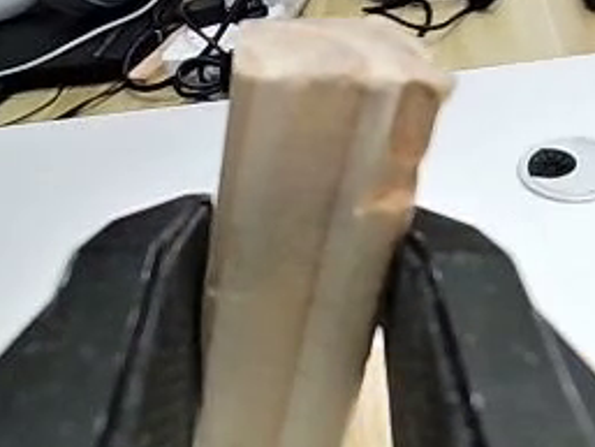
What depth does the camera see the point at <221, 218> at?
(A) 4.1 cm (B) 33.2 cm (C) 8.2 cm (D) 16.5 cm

(C)

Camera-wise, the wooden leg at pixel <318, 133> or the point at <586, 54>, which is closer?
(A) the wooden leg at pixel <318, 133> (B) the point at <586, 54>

(A)

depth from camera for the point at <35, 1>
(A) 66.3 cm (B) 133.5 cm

(A)

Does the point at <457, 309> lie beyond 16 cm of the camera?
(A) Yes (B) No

(B)

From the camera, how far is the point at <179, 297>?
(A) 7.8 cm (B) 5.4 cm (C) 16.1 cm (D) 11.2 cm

(A)

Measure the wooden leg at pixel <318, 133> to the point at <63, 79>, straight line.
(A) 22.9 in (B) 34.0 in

(A)

